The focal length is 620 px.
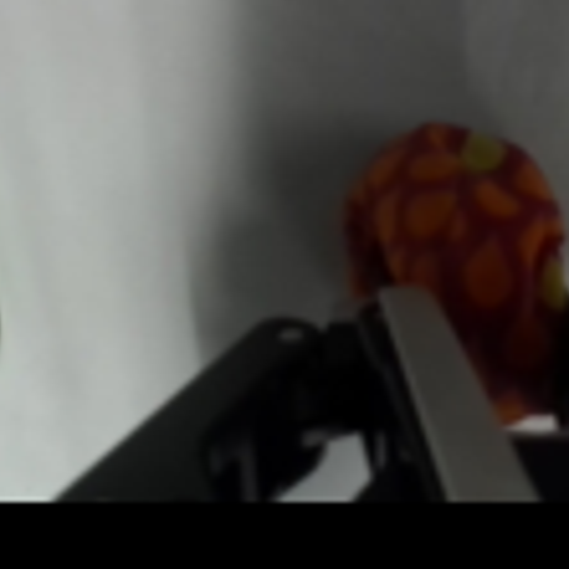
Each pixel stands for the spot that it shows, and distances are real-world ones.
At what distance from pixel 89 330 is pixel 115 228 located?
0.03 metres

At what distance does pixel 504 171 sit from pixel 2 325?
0.14m

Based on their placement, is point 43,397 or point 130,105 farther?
point 43,397

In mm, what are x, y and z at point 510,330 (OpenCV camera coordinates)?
(43, 9, 117)

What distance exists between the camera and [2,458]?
0.20m

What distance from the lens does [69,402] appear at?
0.20 metres

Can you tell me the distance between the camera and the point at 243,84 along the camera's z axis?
0.515 feet

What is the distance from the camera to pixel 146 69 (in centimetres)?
15.7

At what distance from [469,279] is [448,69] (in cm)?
6.5

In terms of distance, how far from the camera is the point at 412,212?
0.12 meters

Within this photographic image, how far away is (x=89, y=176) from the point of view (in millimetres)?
169

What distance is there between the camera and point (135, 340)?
0.19 metres

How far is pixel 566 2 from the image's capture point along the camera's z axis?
0.470 ft

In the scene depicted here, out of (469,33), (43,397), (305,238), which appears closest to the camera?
(469,33)

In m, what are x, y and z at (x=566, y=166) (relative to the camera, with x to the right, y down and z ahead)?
(0.076, -0.031, 0.159)

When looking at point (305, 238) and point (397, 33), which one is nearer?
point (397, 33)

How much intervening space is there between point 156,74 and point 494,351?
10.7 centimetres

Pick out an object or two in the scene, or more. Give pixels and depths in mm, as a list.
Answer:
- red ball [458, 233]: 120 mm
